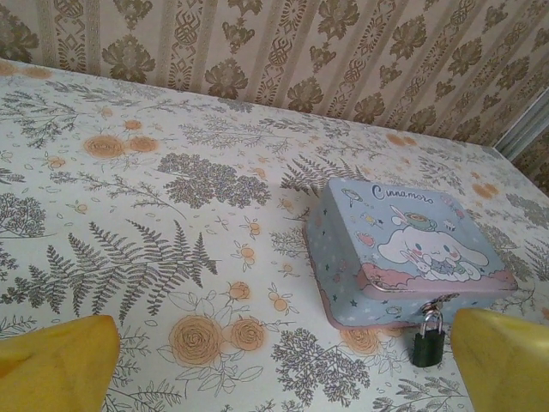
1. Suppose a hand presses on the camera-view left side of the little padlock located at (429, 342) and shoves it sideways; will the little padlock located at (429, 342) go toward the gripper or away from the gripper?
(A) toward the gripper
(B) away from the gripper
B
2. If the little padlock located at (429, 342) were nudged toward the picture's centre line, which way would it travel, right or left?
(A) right
(B) left
B
